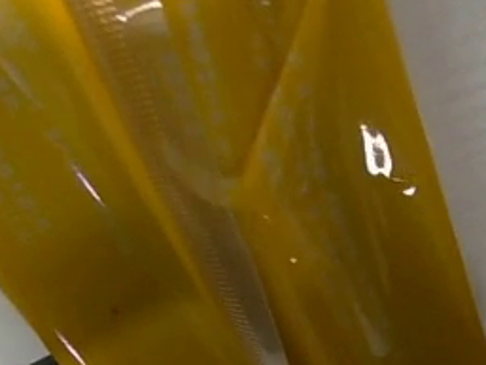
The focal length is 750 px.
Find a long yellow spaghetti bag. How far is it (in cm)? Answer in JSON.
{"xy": [110, 29], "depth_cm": 9.7}
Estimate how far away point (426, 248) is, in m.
0.125
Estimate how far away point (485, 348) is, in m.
0.137
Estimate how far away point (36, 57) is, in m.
0.096
